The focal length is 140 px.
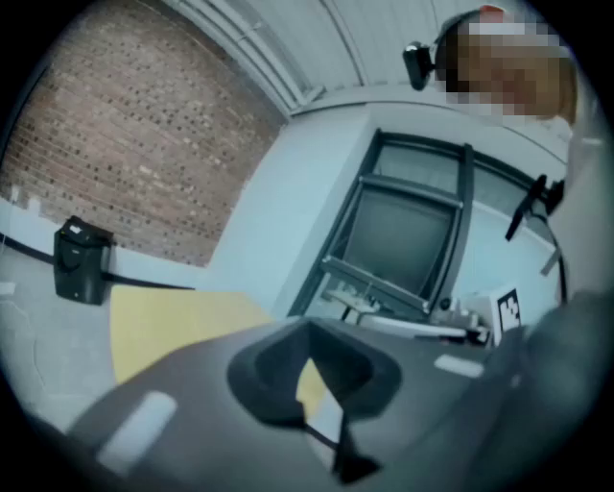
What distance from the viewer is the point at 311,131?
133.2cm

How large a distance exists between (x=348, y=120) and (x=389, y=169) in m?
0.671

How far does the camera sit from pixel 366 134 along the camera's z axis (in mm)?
1103

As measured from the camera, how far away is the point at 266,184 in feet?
4.599

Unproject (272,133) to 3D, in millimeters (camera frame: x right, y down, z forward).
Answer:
(-463, -1446, 1557)

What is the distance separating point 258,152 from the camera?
5.032ft

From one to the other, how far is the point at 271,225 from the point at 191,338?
96.6 centimetres

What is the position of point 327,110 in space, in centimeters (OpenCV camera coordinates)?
(22.0, -159.3, 133.9)

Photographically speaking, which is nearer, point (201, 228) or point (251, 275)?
point (251, 275)

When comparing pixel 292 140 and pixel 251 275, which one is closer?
pixel 251 275

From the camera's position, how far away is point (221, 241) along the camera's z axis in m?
1.542

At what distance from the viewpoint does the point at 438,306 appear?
2.248ft

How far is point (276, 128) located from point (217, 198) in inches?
46.49

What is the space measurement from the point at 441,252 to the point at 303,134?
1763 millimetres

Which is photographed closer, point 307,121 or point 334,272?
point 334,272

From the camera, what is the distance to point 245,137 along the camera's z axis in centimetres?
133.6

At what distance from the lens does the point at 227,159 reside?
1307mm
